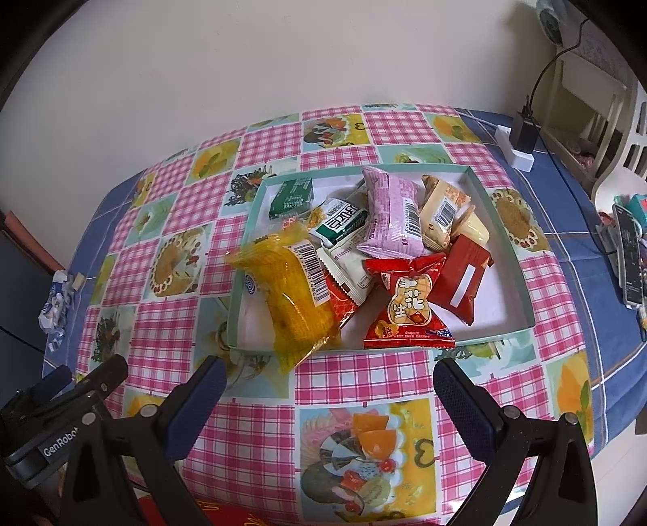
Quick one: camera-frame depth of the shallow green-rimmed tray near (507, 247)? Around 219 mm.
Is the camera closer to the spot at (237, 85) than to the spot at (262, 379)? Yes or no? No.
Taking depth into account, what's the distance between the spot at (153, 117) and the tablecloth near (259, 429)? Around 687 mm.
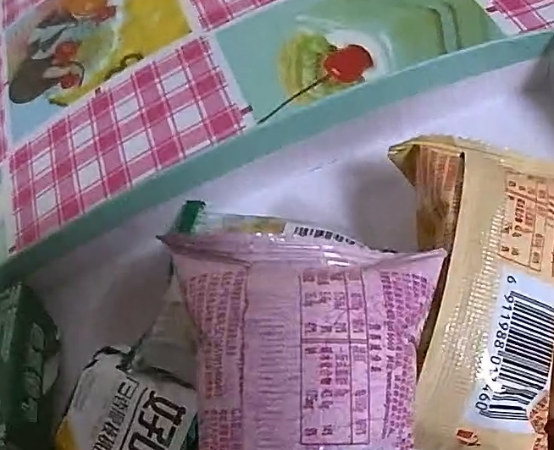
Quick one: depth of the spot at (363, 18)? Around 225 mm.
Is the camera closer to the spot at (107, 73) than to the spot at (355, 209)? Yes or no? No.
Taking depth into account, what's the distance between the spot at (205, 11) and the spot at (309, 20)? Around 59 mm.
